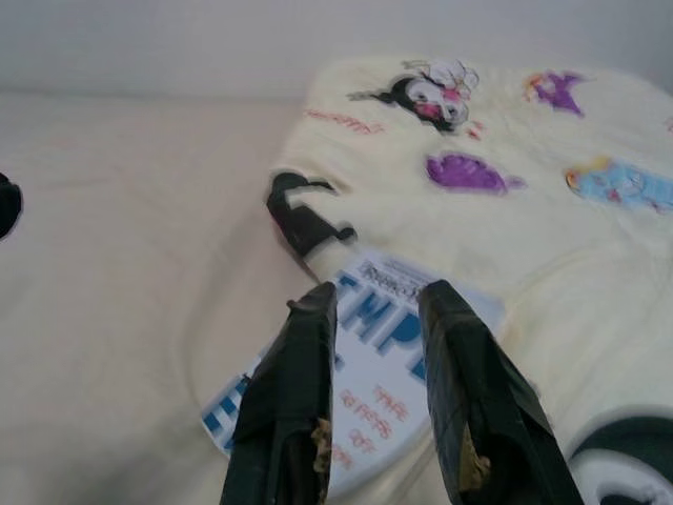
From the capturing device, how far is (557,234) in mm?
348

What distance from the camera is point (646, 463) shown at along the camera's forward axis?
21.0 centimetres

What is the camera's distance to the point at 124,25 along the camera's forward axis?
0.857m

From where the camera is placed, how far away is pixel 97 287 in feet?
1.453

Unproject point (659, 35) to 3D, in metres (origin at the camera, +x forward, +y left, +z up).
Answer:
(0.781, -0.598, 0.391)

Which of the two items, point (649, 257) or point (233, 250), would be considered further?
point (233, 250)

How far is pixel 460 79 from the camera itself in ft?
2.503

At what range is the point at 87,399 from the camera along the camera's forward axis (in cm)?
33.9

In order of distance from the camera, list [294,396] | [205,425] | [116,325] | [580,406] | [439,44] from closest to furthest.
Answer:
[294,396] → [580,406] → [205,425] → [116,325] → [439,44]

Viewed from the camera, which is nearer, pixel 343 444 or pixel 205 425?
pixel 343 444

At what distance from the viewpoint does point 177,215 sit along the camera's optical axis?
0.549 metres

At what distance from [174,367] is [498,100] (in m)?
0.671

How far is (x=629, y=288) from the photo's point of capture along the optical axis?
29.4 cm

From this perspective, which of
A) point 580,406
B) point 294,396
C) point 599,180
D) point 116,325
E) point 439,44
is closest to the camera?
point 294,396

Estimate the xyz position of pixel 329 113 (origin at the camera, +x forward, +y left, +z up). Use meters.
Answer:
(0.692, 0.009, 0.219)

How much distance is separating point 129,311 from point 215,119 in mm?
512

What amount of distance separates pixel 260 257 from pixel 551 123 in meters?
0.513

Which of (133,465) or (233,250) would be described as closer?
(133,465)

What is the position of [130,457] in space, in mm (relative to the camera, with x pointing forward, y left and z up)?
(301, 145, -148)

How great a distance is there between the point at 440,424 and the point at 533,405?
19mm

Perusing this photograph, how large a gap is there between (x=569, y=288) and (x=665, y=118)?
534mm

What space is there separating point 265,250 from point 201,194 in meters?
0.171

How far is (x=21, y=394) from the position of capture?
34.6cm
